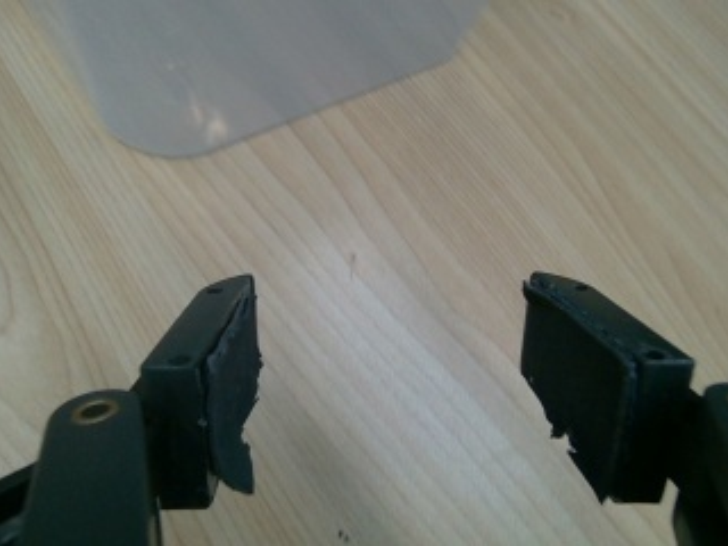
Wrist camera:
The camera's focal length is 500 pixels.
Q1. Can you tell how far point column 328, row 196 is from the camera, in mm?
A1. 187 millimetres

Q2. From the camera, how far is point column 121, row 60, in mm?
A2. 182 millimetres

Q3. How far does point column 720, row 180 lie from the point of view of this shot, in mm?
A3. 263 millimetres

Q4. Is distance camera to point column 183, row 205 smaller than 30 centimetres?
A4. yes

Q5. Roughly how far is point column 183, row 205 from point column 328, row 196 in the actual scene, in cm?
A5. 5.2 centimetres

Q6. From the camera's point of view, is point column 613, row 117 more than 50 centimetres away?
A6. no

